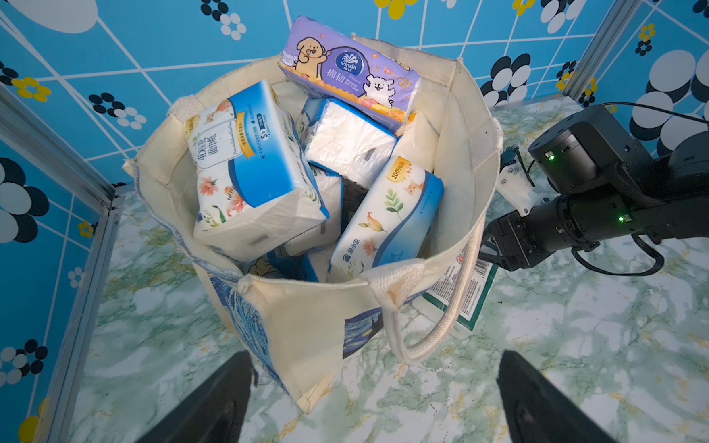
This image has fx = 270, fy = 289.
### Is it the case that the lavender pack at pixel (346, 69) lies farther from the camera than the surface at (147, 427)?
Nope

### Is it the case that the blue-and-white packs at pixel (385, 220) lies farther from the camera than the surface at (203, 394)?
Yep

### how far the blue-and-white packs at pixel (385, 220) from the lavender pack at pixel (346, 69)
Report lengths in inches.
About 5.7 inches apart.

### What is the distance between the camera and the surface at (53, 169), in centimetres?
Roughly 50.9 centimetres from the viewpoint.

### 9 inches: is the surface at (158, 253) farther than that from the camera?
Yep

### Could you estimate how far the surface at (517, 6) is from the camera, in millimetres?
That's 547 millimetres.

